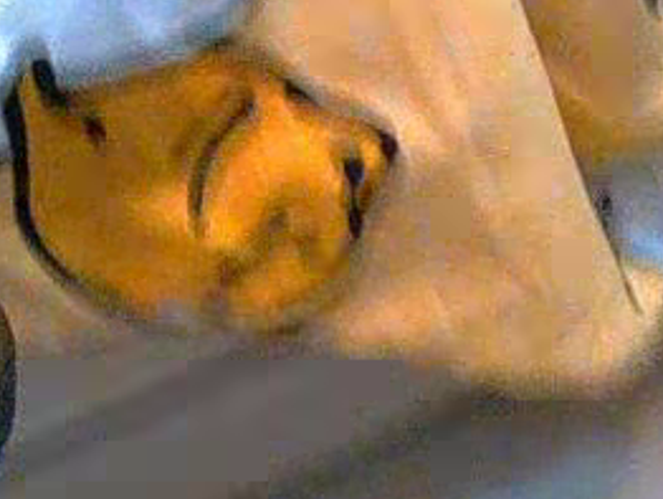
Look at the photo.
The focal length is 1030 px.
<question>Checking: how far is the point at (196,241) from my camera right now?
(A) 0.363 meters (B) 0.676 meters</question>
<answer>A</answer>
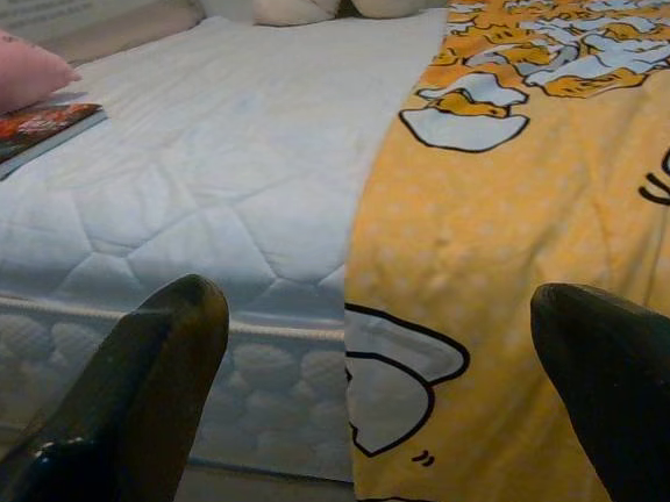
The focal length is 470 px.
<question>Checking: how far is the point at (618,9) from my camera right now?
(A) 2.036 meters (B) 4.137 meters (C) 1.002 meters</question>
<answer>C</answer>
